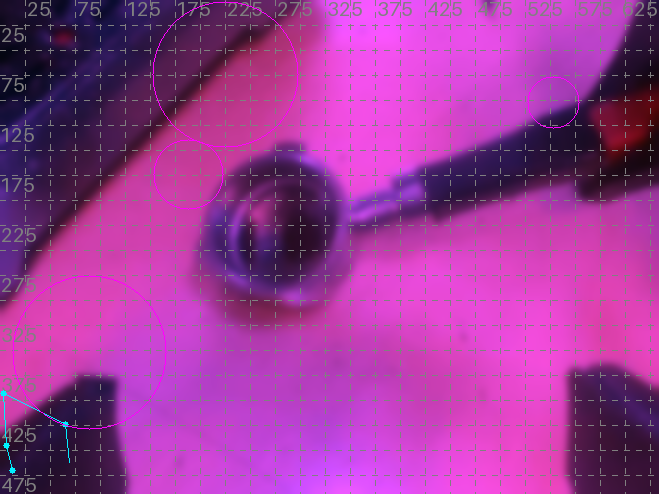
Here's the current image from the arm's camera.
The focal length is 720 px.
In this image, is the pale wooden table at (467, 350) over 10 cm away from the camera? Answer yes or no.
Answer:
Yes
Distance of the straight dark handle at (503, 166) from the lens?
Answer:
About 28.8 cm
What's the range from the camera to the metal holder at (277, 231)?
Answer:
About 31.6 cm
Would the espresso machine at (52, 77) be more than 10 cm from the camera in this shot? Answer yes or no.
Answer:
Yes
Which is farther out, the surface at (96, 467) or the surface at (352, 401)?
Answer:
The surface at (352, 401)
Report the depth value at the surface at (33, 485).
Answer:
About 8.8 cm
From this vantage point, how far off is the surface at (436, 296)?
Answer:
About 32.1 cm
